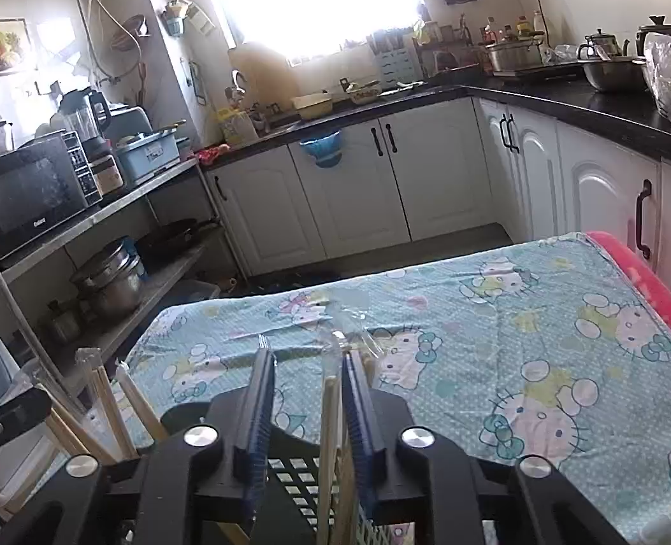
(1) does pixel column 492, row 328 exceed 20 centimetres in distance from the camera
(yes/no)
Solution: Yes
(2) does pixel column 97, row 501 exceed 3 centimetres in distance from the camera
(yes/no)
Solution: Yes
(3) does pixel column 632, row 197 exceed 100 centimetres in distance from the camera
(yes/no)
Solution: No
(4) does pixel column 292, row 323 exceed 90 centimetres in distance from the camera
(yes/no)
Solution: No
